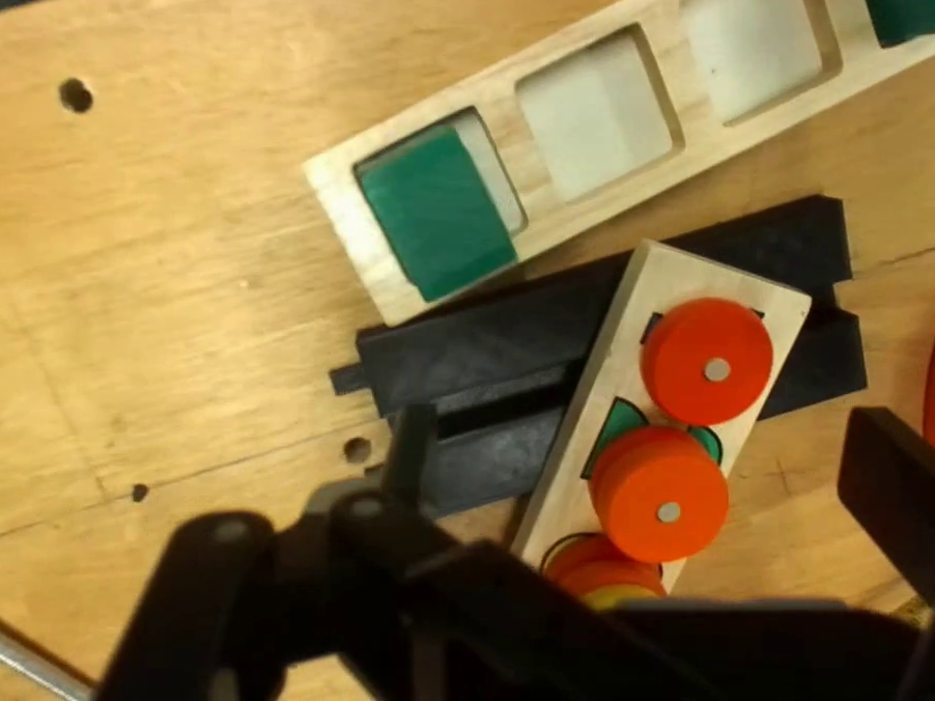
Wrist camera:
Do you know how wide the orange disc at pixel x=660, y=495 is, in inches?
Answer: 1.4
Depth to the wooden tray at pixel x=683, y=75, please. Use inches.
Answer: 8.6
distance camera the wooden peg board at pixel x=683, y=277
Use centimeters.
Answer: 21.4
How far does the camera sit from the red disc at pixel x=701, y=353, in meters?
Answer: 0.209
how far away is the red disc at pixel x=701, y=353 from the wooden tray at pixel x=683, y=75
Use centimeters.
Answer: 8.0
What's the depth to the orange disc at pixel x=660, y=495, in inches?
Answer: 8.4
